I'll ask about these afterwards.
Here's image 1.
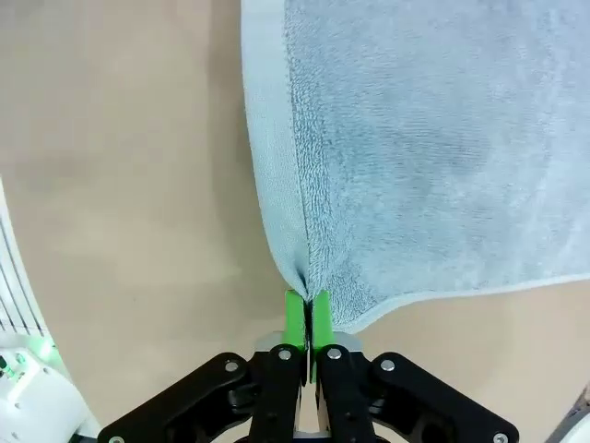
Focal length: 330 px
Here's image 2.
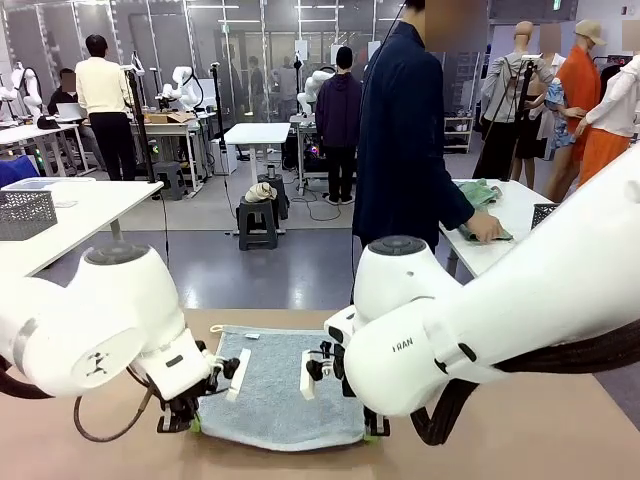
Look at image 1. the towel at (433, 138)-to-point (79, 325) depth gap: 0.034 metres
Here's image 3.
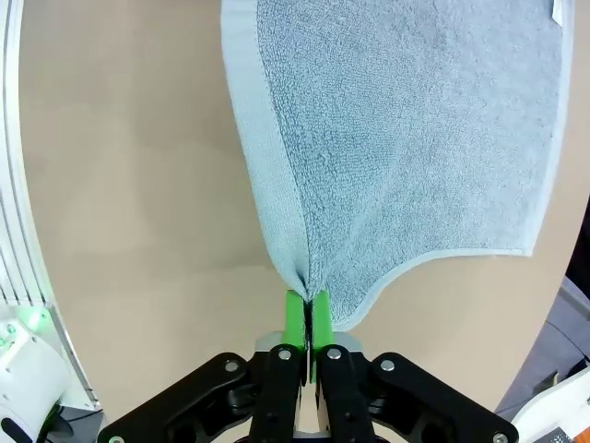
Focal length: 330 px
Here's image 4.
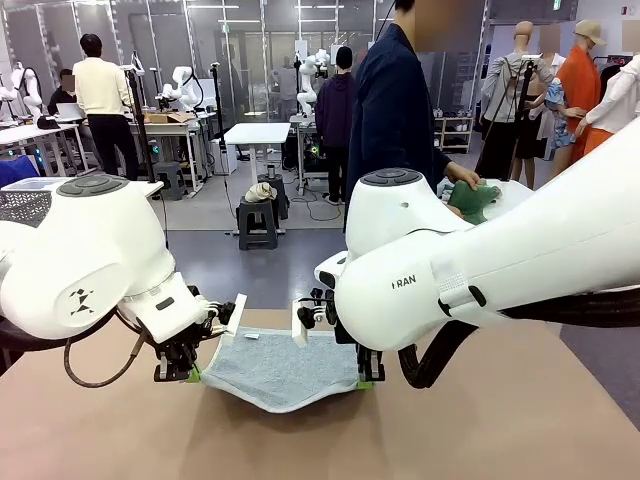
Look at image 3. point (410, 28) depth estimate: 0.207 metres
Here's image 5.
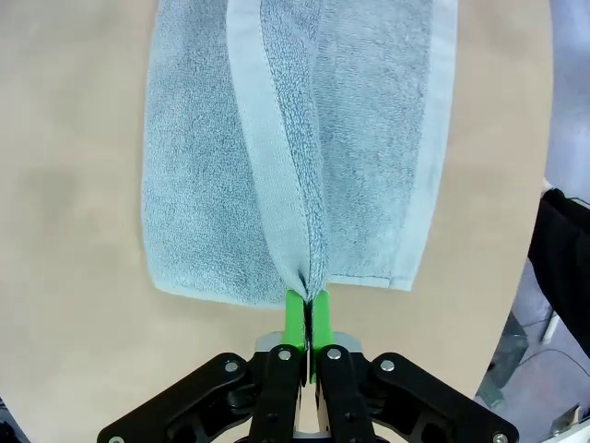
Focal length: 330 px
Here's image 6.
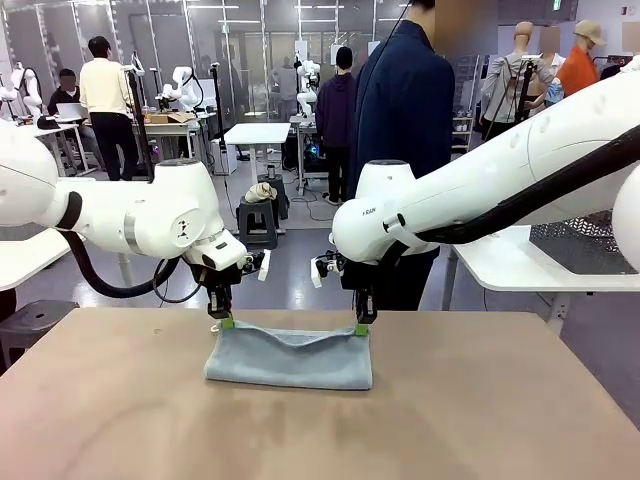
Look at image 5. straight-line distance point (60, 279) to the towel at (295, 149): 0.225 metres
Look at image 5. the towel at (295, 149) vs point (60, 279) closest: The towel at (295, 149)
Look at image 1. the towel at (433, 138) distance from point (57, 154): 0.198 metres
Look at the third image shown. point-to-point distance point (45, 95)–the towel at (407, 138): 0.275 metres
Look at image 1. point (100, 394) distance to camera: 0.215 metres
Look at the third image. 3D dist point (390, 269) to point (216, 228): 0.143 metres
